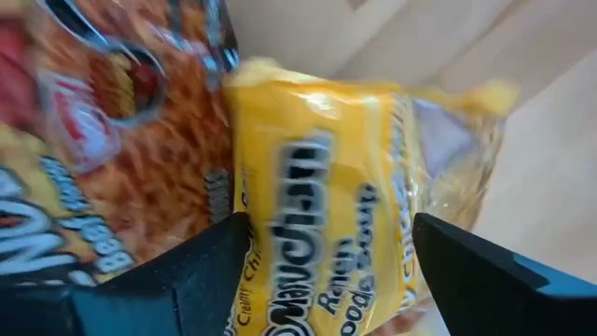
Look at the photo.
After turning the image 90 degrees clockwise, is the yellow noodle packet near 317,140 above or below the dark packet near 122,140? below
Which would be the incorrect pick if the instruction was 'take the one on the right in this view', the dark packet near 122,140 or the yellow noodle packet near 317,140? the dark packet
